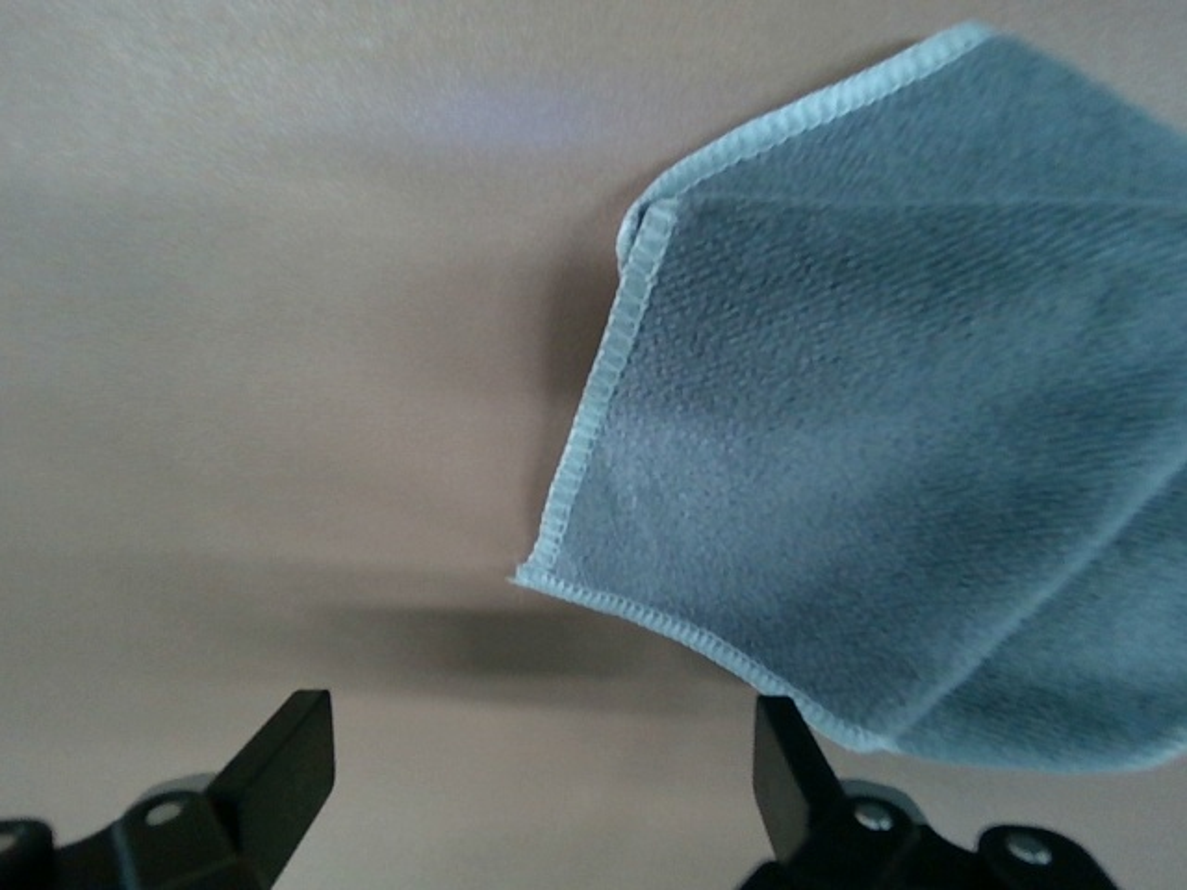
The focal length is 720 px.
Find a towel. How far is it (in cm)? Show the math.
Pixel: (872, 464)
Opposite edges: (851, 78), (851, 748)
Apparent span = 748 − 78 = 670 px
Physical span ≈ 15.7 cm
Depth = focal length × physical span / apparent span = 720 × 15.7 / 670 = 16.9 cm
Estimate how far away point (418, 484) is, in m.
0.17
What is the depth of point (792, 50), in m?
0.14
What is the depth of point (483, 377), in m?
0.16
